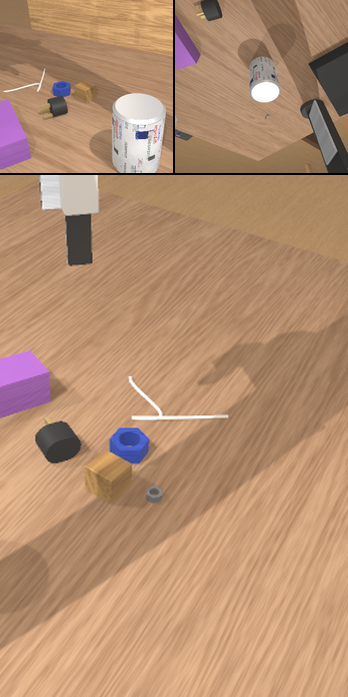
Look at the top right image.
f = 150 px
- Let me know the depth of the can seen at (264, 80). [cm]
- Its depth is about 34 cm.
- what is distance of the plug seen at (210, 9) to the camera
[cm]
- The depth is 30 cm.
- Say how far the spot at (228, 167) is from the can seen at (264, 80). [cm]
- Close to 263 cm.
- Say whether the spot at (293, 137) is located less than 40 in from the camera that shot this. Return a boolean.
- True
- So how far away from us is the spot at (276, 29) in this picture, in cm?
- It's 37 cm away.
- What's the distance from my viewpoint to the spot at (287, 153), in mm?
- It's 2378 mm away.
